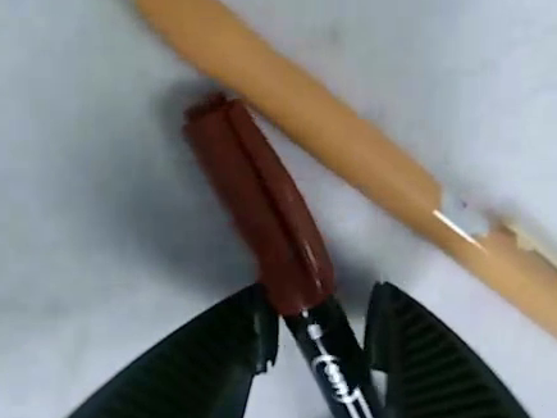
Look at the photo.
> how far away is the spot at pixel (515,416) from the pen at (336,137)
around 2.4in
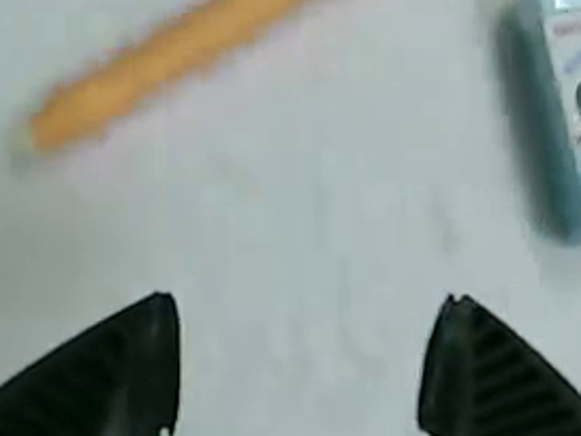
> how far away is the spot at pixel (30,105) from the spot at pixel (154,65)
around 1.2in
